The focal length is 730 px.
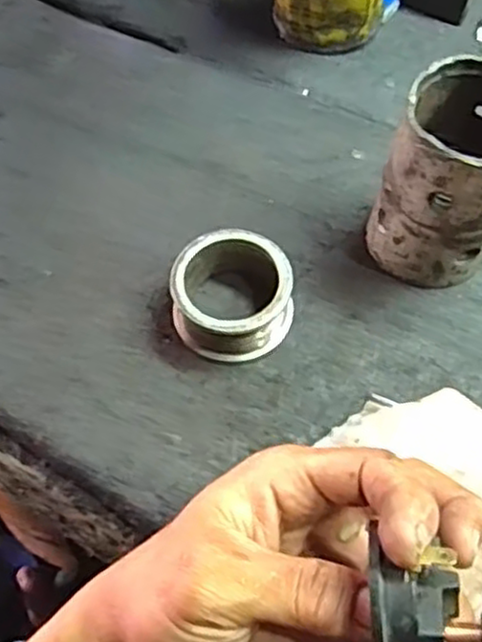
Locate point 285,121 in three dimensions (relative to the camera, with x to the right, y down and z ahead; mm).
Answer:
(29, -129, 463)

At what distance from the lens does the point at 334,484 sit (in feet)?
0.879

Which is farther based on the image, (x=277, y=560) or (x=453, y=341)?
(x=453, y=341)

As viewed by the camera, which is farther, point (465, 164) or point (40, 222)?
point (40, 222)

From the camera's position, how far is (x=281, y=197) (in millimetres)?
436

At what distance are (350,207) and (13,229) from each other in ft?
0.653

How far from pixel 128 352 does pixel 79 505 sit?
0.080 m

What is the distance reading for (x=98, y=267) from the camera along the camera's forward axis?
41.2cm

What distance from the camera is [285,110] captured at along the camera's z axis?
0.470 metres

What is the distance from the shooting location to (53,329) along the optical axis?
389 mm

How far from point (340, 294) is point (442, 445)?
98 millimetres

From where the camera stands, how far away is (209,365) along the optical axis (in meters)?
0.382

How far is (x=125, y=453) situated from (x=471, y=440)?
167mm

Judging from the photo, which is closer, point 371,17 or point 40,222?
point 40,222

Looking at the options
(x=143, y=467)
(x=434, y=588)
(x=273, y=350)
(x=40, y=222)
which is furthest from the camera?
(x=40, y=222)

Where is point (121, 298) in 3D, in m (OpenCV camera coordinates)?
(-0.066, -0.013, 0.401)

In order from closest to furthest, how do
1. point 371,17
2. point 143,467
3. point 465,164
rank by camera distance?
point 465,164 < point 143,467 < point 371,17

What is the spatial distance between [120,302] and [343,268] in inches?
4.98

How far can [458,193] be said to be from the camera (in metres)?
0.329

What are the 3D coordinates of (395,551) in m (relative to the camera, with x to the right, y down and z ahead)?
(0.048, 0.072, 0.231)

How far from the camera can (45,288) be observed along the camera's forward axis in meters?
0.403

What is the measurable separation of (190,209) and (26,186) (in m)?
0.103

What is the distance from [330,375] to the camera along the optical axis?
0.378 metres
